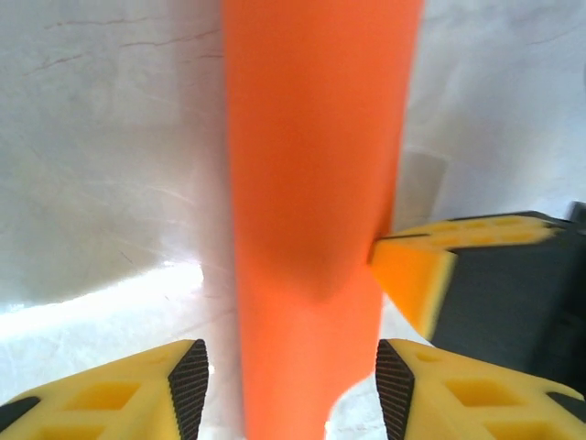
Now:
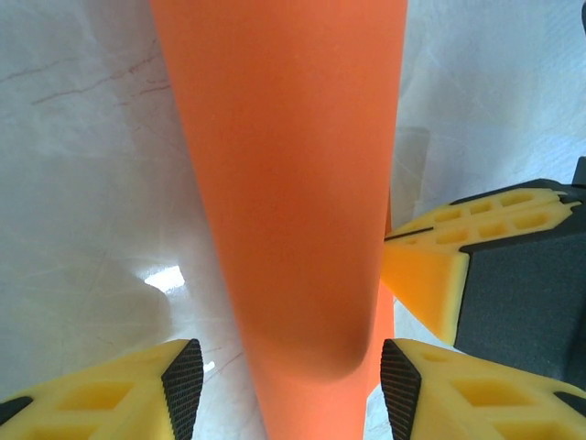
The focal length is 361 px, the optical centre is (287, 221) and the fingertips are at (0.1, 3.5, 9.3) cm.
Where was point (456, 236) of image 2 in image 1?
[447, 240]
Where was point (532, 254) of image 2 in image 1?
[512, 261]
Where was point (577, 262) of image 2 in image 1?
[549, 274]
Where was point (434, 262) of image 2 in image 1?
[423, 258]
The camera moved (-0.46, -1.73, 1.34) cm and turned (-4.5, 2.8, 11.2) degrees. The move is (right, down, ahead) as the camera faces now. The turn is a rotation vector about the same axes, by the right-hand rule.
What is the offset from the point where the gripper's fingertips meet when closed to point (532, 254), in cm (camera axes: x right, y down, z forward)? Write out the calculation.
Match in image 1: (512, 261)
Lens distortion: small
Without the rotation = (512, 261) rotated by (4.5, -2.8, -11.2) degrees = (489, 191)
Shift in y = 191 - 254 = -63 px
Pixels from centre = 191 - 221 = -30 px
Depth = (focal length × move down - pixels from centre × move ahead) / shift = (361 × (-1.73) - (-30) × 1.34) / (-63) = (-624.53 - (-40.2)) / (-63) = -584.33 / (-63) = 9.3 cm
Right of the camera = (x - centre x) × depth / focal length = (532 - 287) × 9.3 / 361 = 6.3 cm
Down from the camera = (y - centre y) × depth / focal length = (254 - 221) × 9.3 / 361 = 0.9 cm
From the fingertips = (right, down, depth) - fingertips = (6.3, 0.9, 9.3) - (0.1, 3.5, 9.3) = (6.2, -2.6, 0.0) cm
Between the fingers? no
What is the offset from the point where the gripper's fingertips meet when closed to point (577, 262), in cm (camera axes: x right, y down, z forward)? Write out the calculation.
Match in image 1: (549, 274)
Lens distortion: small
Without the rotation = (549, 274) rotated by (4.5, -2.8, -11.2) degrees = (525, 196)
Shift in y = 196 - 262 = -66 px
Pixels from centre = 196 - 221 = -25 px
Depth = (focal length × move down - pixels from centre × move ahead) / shift = (361 × (-1.73) - (-25) × 1.34) / (-66) = (-624.53 - (-33.5)) / (-66) = -591.03 / (-66) = 9.0 cm
Right of the camera = (x - centre x) × depth / focal length = (577 - 287) × 9.0 / 361 = 7.2 cm
Down from the camera = (y - centre y) × depth / focal length = (262 - 221) × 9.0 / 361 = 1.0 cm
From the fingertips = (right, down, depth) - fingertips = (7.2, 1.0, 9.0) - (0.1, 3.5, 9.3) = (7.1, -2.5, -0.3) cm
Between the fingers? no
